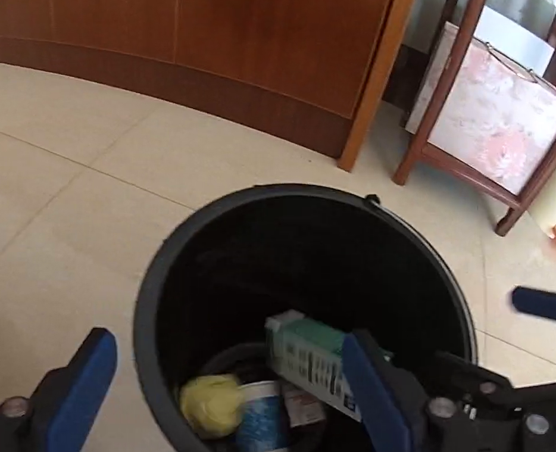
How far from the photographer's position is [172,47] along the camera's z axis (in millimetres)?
670

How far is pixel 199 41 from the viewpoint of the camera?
0.645m

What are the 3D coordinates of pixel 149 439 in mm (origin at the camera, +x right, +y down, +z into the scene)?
(-139, 244, 344)

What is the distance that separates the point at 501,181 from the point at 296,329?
60.3cm

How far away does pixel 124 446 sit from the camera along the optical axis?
0.330 meters

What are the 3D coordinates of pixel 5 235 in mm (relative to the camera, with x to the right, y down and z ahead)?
(-438, 12, 468)

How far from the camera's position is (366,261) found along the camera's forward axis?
326mm

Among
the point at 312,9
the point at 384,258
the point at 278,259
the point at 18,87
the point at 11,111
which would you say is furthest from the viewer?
the point at 18,87

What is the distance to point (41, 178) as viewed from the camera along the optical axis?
562 millimetres

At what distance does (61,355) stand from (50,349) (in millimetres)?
18

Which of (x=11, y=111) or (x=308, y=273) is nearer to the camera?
(x=308, y=273)

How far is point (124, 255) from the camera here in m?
0.499

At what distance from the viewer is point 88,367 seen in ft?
0.273

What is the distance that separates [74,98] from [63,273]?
20.07 inches

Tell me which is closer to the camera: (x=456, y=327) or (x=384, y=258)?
(x=456, y=327)

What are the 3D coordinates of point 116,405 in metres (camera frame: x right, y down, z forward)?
(-0.184, 0.212, 0.360)

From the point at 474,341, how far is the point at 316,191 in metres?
0.173

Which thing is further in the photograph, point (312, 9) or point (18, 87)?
point (18, 87)

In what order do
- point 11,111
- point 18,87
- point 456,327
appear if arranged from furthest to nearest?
point 18,87 > point 11,111 > point 456,327

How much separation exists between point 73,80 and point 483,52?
948 millimetres

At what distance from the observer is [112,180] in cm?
58.9

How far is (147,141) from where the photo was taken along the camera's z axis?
0.677m

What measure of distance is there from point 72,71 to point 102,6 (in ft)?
0.786
